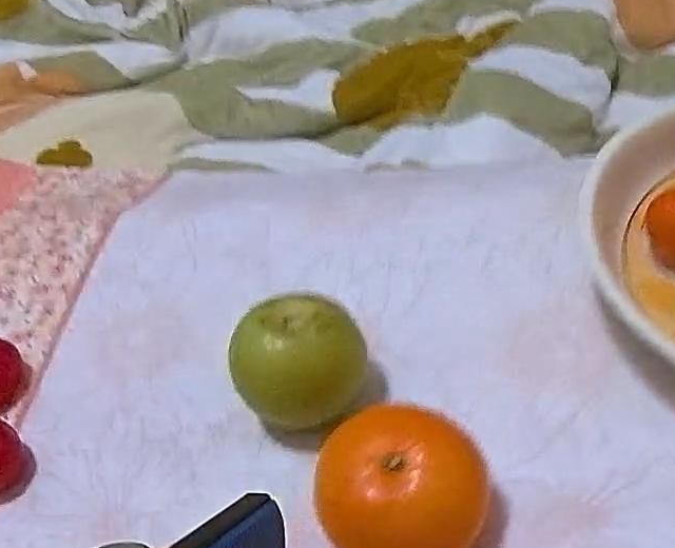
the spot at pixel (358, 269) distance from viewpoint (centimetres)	36.1
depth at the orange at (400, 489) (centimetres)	23.1
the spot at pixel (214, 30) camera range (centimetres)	94.9
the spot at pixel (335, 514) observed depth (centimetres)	24.0
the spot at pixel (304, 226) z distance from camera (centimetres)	39.1
